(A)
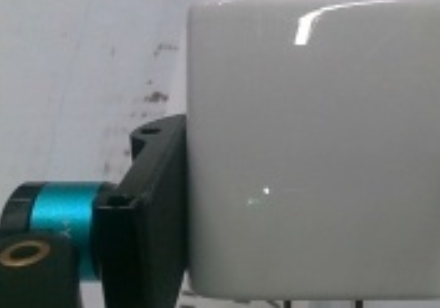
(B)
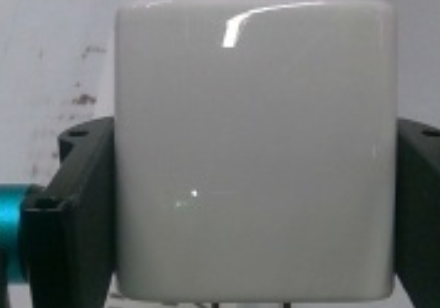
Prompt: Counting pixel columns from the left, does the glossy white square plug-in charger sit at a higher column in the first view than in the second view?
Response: Yes

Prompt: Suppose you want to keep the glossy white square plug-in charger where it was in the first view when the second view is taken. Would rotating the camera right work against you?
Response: Yes

